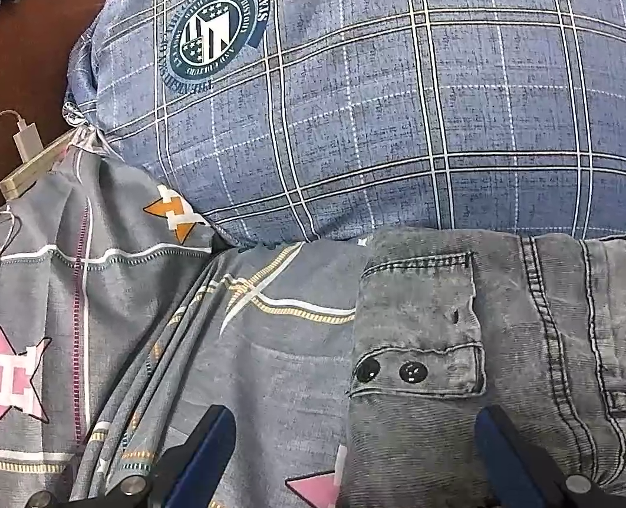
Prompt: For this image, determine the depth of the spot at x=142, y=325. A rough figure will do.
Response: 33 cm

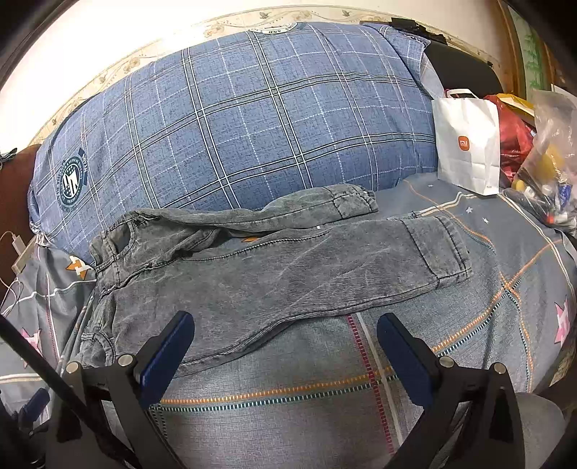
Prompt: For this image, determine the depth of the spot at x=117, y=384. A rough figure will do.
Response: 5 cm

